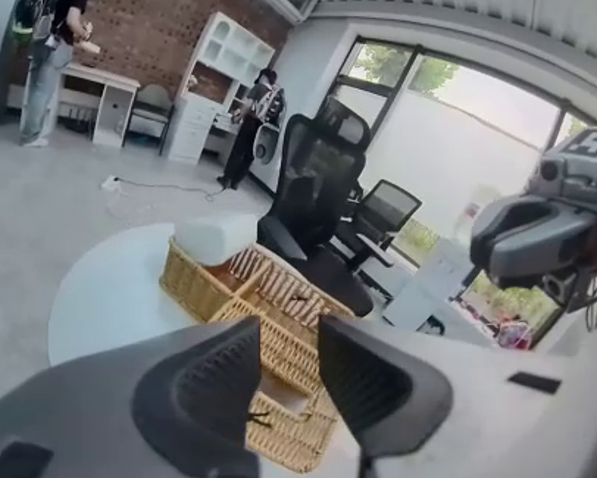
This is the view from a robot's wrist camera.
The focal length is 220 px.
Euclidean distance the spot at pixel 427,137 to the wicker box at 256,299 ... 8 feet
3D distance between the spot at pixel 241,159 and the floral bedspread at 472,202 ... not visible
